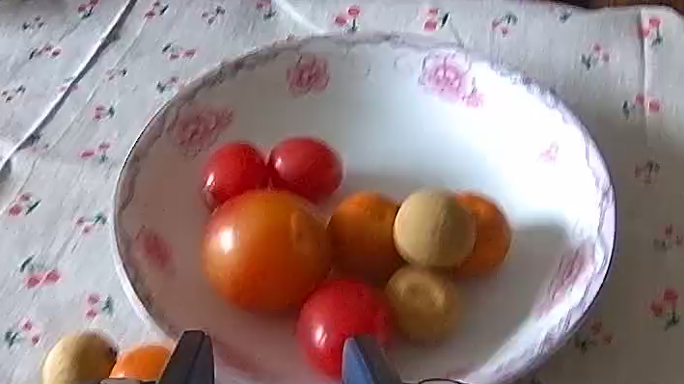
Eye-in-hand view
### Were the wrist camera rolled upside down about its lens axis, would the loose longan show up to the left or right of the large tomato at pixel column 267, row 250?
right

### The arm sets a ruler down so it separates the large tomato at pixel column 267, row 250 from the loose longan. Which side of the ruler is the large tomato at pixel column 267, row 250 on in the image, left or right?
right

